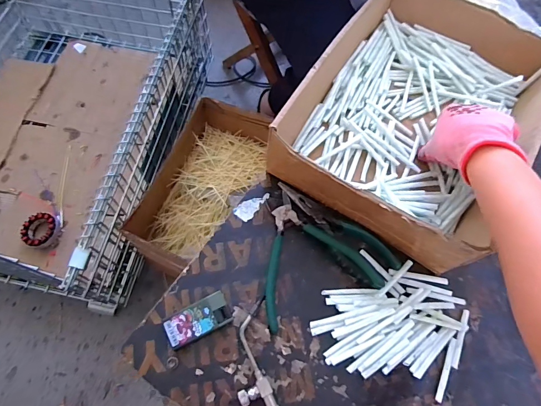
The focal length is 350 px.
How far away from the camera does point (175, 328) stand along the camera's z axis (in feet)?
1.15

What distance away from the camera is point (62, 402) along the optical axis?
0.81 metres

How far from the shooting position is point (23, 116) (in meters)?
0.97

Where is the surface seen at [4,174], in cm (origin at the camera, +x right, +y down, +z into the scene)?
(-71.3, -7.6, 88.8)

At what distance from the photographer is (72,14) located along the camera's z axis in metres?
1.09

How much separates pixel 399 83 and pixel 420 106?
4.6 centimetres

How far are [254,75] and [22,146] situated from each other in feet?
2.55

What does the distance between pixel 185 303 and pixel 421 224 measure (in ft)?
0.83

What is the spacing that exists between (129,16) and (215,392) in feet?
3.48

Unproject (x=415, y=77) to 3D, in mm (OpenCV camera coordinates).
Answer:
(201, -176, 504)

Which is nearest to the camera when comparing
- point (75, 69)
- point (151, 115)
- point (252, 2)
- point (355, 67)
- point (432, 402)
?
point (432, 402)

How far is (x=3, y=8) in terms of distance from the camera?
3.273 ft

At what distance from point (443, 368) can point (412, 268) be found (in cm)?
10.3

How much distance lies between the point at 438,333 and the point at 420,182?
17.6 cm

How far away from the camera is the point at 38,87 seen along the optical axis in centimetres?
100.5

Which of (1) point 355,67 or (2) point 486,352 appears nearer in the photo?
(2) point 486,352

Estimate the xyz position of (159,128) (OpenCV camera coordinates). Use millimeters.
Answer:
(-264, -175, 807)

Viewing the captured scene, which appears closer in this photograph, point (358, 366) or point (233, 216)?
point (358, 366)

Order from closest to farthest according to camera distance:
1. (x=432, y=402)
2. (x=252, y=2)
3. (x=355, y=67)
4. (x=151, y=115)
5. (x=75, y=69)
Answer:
(x=432, y=402), (x=355, y=67), (x=151, y=115), (x=252, y=2), (x=75, y=69)

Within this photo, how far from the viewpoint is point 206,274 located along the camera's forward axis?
1.265 feet

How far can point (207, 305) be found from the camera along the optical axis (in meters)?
0.36

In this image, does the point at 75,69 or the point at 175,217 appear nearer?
the point at 175,217

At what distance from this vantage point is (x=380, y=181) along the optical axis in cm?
42.0
